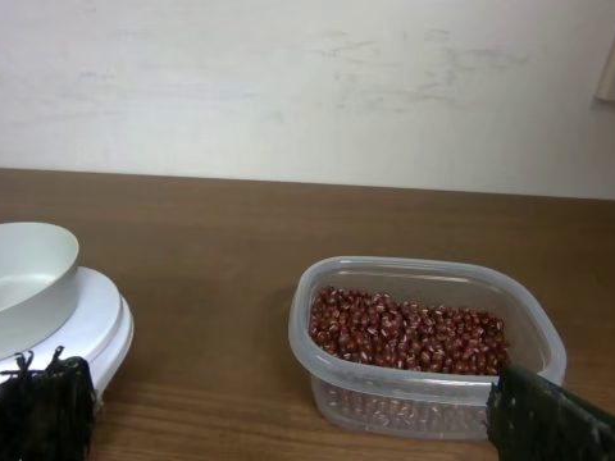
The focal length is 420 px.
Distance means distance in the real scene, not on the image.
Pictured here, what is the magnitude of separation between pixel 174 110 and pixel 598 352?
0.563m

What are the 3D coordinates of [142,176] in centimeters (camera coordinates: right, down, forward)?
(-25.5, -8.4, 63.6)

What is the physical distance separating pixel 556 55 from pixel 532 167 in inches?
5.80

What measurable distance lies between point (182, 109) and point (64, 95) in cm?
17.4

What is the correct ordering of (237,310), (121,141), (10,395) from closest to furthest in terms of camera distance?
(10,395), (237,310), (121,141)

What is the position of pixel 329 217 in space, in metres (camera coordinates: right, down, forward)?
(0.028, -0.017, 0.535)

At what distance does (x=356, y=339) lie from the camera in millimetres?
264

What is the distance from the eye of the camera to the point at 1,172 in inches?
25.03

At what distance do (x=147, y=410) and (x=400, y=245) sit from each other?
31.2cm

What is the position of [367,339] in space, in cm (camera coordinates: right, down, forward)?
(3.8, 7.0, 26.6)

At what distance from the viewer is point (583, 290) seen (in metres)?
0.417

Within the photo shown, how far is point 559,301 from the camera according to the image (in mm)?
399

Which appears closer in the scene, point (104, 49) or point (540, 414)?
point (540, 414)

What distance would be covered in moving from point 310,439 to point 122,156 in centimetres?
52.4

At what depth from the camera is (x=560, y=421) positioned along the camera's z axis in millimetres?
75

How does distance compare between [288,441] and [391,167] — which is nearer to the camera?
[288,441]

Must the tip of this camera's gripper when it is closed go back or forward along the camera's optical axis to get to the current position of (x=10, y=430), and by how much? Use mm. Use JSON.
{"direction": "back", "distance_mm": 25}

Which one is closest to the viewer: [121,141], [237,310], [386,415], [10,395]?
[10,395]

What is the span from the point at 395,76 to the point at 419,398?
1.448 feet

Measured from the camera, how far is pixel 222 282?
408 mm

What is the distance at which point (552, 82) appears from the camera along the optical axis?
1.753 feet

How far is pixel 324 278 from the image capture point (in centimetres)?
30.6

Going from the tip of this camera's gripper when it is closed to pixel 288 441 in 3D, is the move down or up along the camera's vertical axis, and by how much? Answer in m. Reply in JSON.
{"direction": "down", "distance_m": 0.100}

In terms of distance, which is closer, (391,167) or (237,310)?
(237,310)

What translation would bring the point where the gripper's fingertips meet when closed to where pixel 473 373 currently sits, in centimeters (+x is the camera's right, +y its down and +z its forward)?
(10.9, 5.7, 17.3)

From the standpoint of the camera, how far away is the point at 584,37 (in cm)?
50.5

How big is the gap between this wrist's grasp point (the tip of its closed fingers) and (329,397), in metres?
0.174
